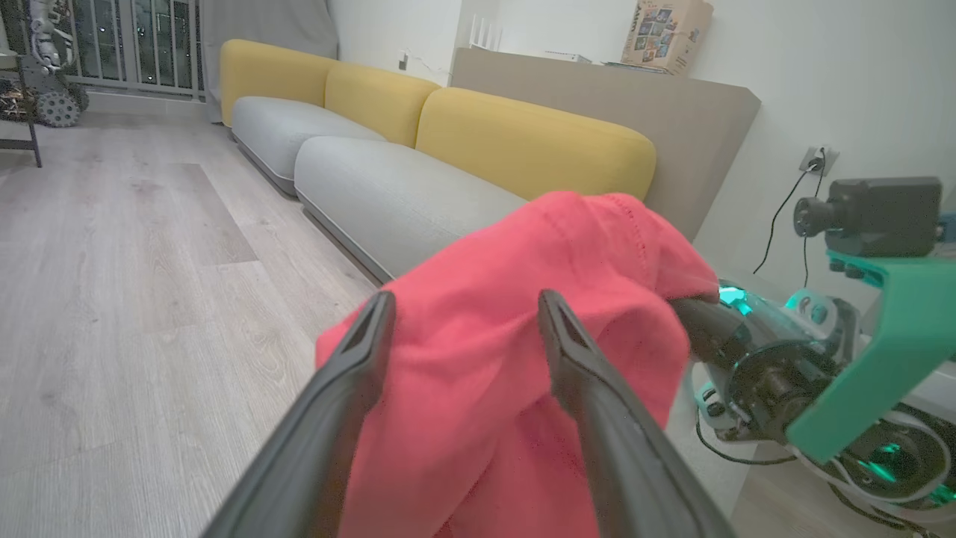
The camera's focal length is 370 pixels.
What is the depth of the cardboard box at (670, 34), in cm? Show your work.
True size ≈ 28.7 cm
Opposite edges: (631, 22), (699, 43)
Size in pixels = sqrt((699 - 631)^2 + (43 - 22)^2) = 71 px
Depth = focal length * true size / size in pixels = 370 * 28.7 / 71 = 149.6 cm
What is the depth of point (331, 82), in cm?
247.5
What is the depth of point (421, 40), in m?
2.243
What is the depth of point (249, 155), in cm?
211.0
